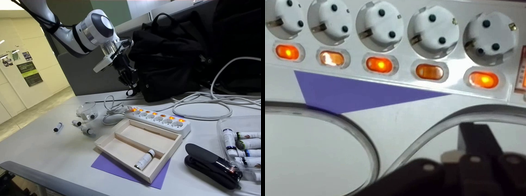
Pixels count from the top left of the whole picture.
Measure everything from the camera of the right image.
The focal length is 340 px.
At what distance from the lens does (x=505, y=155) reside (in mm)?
128

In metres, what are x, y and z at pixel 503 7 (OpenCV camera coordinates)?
(0.073, -0.062, 0.226)

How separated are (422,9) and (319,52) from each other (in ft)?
0.311

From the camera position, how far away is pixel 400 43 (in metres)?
0.258

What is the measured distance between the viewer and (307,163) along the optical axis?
383 millimetres

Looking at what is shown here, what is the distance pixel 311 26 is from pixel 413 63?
0.091m

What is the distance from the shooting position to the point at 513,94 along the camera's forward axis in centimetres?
24.5

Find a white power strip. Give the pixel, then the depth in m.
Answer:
(349,41), 0.272 m

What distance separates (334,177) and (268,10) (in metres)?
0.188

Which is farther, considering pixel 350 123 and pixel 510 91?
pixel 350 123

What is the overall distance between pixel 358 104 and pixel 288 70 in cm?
8.0

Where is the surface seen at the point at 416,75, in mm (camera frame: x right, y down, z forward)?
(17, -18, 265)

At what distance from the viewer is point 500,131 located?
299 mm

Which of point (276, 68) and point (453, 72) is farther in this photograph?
point (276, 68)

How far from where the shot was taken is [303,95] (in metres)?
0.350

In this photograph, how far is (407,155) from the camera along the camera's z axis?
334 millimetres

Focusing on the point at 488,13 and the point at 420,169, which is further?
the point at 488,13

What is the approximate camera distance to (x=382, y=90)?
1.050 ft
